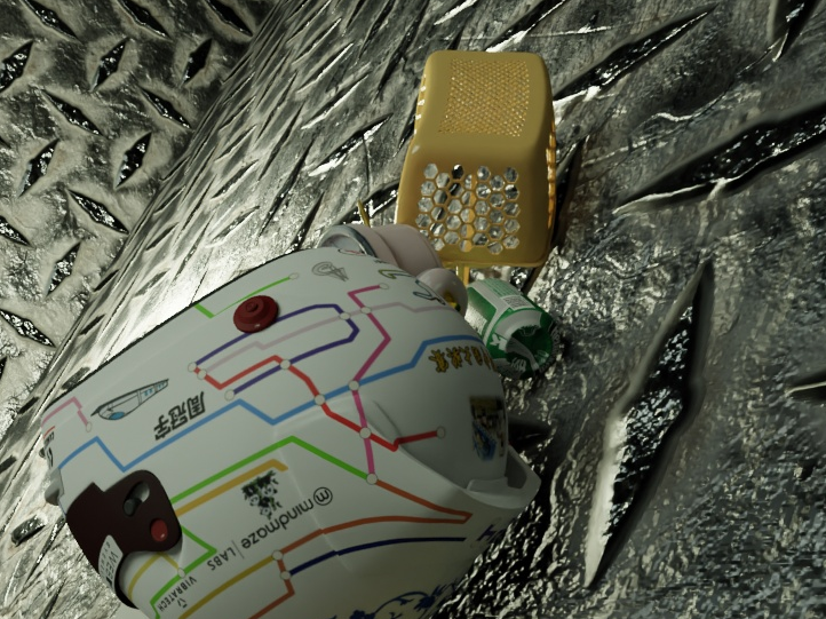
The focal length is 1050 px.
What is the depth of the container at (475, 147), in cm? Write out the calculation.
Edges: (475, 51), (475, 267)
Actual size ≈ 17.8 cm
Size in pixels = 267 - 51 = 216 px
Depth = focal length · actual size / size in pixels = 1050 · 17.8 / 216 = 86.5 cm
